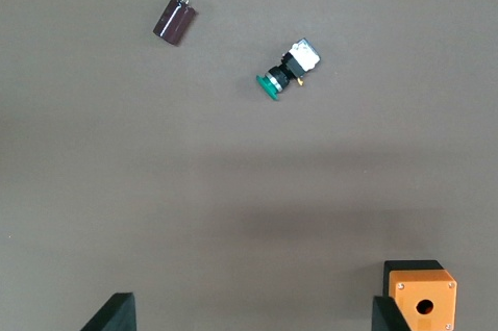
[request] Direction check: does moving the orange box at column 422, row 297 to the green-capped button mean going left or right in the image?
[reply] Left
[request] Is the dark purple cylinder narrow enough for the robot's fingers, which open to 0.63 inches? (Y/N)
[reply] N
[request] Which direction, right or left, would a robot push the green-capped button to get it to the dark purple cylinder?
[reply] Left
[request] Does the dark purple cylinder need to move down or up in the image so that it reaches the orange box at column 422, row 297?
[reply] Down
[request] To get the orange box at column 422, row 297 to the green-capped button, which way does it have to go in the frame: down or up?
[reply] Up
